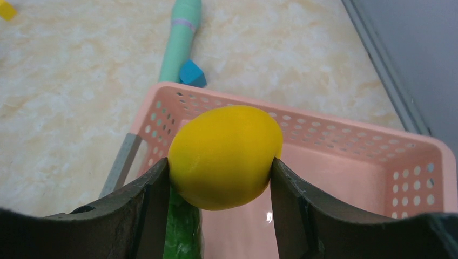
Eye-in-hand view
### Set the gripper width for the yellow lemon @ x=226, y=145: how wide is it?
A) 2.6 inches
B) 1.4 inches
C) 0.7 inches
A

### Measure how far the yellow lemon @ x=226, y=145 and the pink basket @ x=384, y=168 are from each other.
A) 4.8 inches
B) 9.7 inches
B

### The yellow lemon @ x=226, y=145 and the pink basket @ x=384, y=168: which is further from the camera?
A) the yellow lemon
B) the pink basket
B

